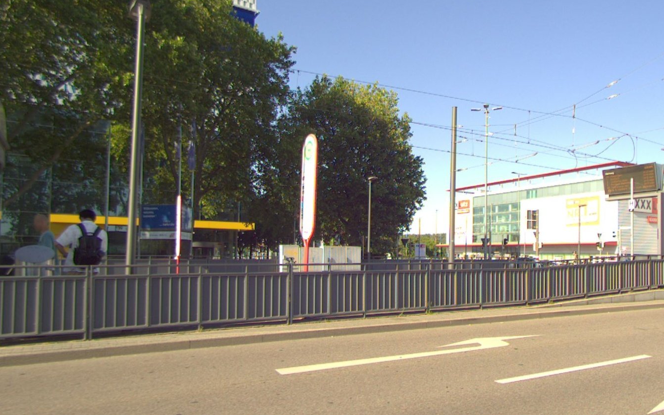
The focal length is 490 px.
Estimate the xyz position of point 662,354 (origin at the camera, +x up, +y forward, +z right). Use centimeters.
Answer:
(-196, 632, 461)

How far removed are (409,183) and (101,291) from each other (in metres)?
35.9

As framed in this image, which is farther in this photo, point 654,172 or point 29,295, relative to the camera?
point 654,172

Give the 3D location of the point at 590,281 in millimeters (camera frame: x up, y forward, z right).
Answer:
(-1765, 11690, 6531)

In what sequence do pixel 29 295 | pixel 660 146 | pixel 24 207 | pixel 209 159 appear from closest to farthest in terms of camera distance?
pixel 29 295, pixel 660 146, pixel 209 159, pixel 24 207

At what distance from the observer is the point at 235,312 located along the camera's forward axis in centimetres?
759

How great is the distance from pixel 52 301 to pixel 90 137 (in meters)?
31.6

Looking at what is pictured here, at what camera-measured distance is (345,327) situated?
7.75 m

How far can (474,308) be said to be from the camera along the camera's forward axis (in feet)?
31.4

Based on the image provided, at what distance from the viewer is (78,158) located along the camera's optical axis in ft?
117

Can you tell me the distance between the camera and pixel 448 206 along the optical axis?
25.4 metres

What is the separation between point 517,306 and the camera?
993cm

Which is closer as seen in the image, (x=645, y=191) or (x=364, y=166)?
(x=645, y=191)

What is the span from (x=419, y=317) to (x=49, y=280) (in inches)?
225

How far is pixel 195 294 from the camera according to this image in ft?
24.1

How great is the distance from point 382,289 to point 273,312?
2104 mm

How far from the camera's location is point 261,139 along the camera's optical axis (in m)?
37.3

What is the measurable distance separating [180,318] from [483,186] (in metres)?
38.2

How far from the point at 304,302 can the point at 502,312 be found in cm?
409

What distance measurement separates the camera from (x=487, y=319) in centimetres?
912

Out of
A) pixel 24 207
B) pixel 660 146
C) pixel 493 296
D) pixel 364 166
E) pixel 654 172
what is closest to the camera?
pixel 493 296

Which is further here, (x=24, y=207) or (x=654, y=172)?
(x=24, y=207)

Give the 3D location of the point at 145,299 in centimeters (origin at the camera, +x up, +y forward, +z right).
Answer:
(-127, 710, -262)
